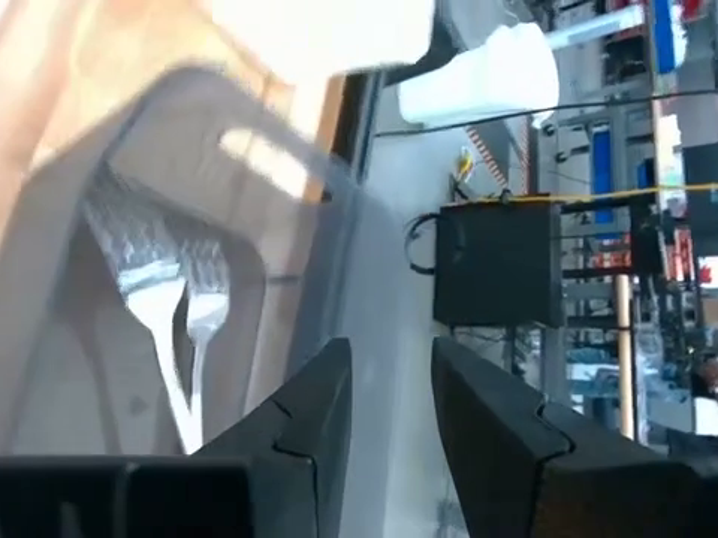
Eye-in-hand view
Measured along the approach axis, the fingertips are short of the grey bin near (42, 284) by 0.06 metres.
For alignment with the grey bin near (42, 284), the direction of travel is left.
